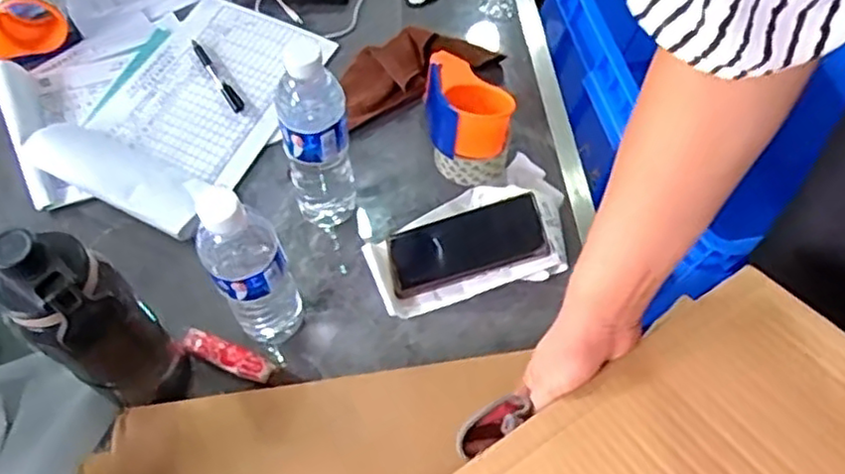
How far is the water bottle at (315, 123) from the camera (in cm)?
66.2
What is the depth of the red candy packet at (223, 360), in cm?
67.7
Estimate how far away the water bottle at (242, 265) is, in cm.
60.8
